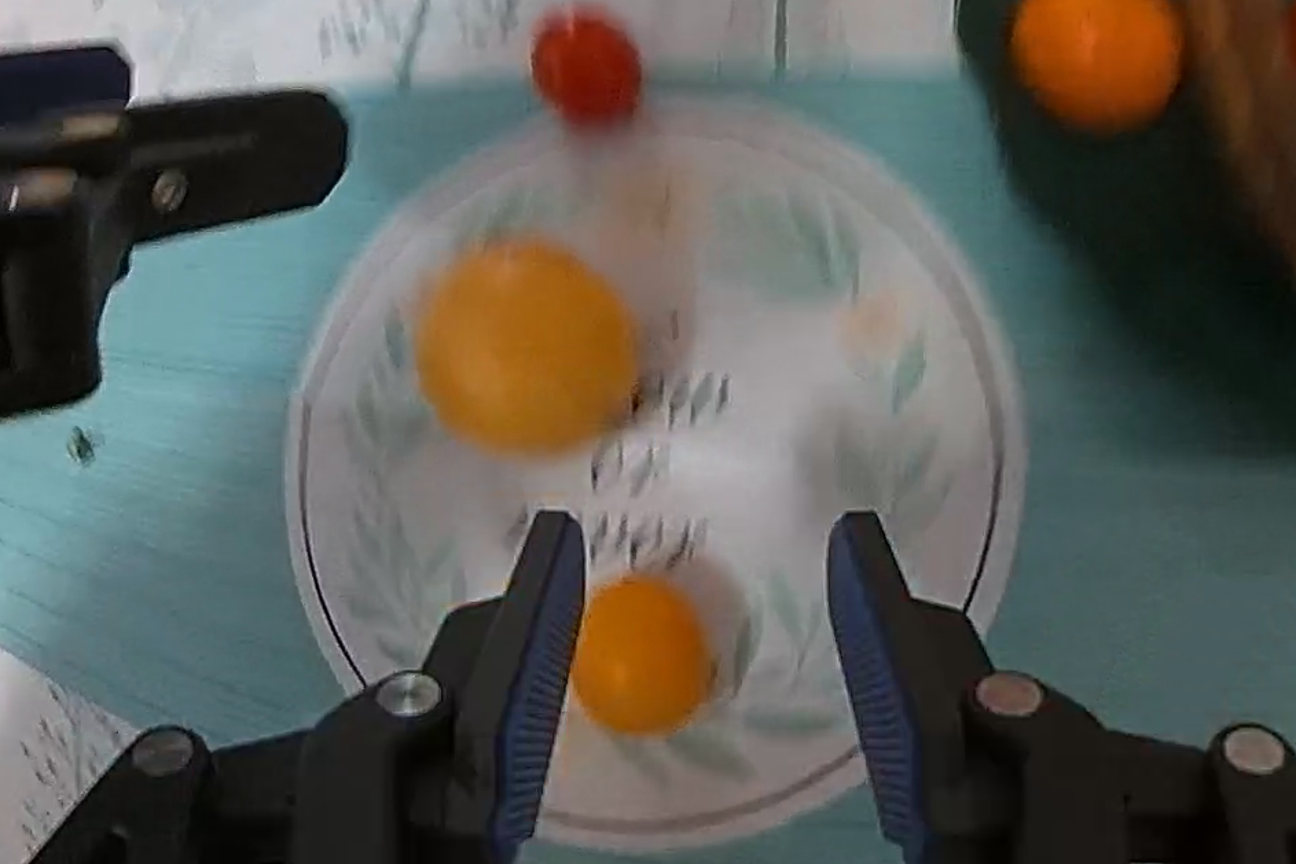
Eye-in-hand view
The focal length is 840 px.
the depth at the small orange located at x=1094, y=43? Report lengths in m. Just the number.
0.184
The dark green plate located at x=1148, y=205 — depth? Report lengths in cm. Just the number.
19.2
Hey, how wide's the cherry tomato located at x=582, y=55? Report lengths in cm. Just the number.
3.0
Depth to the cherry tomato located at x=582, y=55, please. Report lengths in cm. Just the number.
22.1
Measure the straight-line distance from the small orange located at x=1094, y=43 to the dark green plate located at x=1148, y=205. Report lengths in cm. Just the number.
4.4
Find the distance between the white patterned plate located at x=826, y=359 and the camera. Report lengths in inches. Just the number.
8.2
